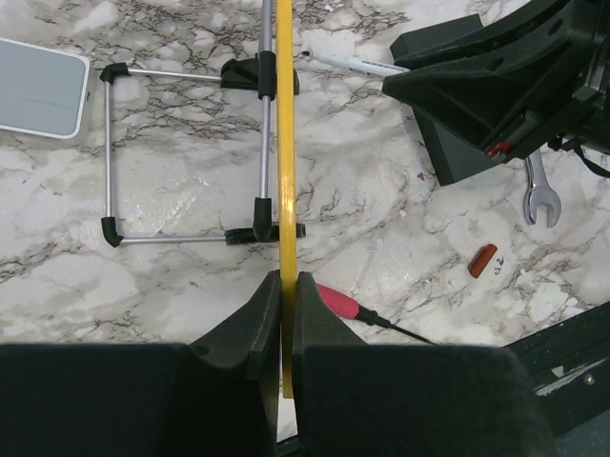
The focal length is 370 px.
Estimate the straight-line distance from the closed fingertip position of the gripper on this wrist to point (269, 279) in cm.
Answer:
1.7

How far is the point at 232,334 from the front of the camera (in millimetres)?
85

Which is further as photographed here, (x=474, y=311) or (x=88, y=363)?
(x=474, y=311)

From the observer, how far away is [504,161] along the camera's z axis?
0.246 metres

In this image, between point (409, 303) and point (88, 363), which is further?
point (409, 303)

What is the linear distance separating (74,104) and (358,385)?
349 mm

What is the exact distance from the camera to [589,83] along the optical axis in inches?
6.51

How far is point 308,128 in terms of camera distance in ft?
1.203

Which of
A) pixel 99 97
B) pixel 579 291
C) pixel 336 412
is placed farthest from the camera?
pixel 579 291

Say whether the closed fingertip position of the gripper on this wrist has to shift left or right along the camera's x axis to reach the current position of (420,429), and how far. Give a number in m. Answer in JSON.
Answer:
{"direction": "right", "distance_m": 0.016}

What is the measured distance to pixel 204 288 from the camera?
13.30 inches

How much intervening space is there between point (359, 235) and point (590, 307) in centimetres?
31.4

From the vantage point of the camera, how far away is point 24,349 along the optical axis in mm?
34

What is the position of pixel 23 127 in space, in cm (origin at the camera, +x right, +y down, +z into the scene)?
(-22.3, -8.3, 28.9)

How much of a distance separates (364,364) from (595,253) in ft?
1.797

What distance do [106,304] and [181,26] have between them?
0.258 m

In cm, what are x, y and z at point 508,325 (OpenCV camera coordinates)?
(22.7, 10.4, 42.0)

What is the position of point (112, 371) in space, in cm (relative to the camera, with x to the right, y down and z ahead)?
(-1.7, 1.2, 3.2)

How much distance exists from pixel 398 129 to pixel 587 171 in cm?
25.9

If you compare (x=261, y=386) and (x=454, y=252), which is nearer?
(x=261, y=386)

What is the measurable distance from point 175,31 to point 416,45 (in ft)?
0.755

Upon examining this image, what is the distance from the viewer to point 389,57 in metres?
0.391

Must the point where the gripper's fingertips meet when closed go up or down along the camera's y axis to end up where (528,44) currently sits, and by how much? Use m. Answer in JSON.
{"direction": "up", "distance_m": 0.115}

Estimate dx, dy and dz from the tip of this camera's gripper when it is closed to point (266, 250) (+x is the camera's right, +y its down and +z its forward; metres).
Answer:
(-0.033, -0.002, 0.203)

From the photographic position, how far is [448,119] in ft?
0.843

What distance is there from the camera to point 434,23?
405mm

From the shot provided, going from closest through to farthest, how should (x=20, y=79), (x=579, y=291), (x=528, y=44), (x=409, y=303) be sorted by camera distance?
(x=528, y=44)
(x=20, y=79)
(x=409, y=303)
(x=579, y=291)
